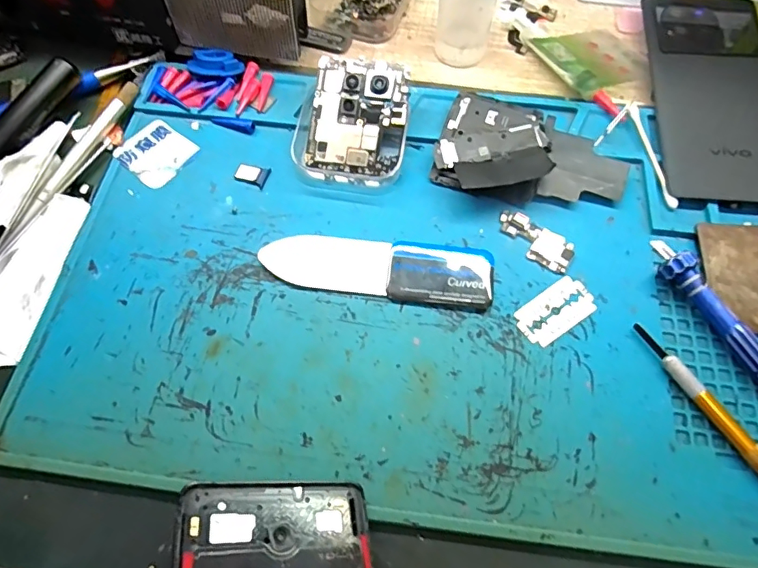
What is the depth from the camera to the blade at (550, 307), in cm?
25.3
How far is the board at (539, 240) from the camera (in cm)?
26.9
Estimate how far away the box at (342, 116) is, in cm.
28.6
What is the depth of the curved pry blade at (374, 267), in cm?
26.3
